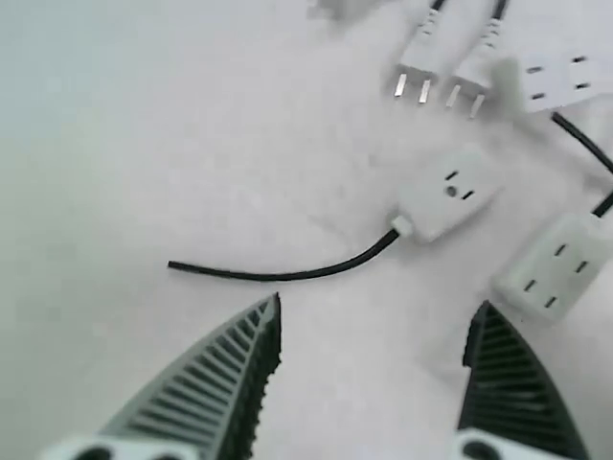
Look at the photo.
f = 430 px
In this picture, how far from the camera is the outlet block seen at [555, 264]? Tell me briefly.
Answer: 8.5 in.
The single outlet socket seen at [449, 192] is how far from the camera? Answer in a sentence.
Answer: The depth is 8.4 in.
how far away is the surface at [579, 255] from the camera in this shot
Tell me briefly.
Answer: Roughly 8.5 in from the viewpoint.
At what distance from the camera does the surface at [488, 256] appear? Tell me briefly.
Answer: Depth: 8.8 in.
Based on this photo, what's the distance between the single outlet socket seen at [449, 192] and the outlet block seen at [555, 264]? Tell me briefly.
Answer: Looks like 2.5 in.
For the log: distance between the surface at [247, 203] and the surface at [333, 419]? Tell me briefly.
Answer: Straight line: 4.9 in.
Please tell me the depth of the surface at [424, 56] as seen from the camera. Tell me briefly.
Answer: 9.1 in or so.
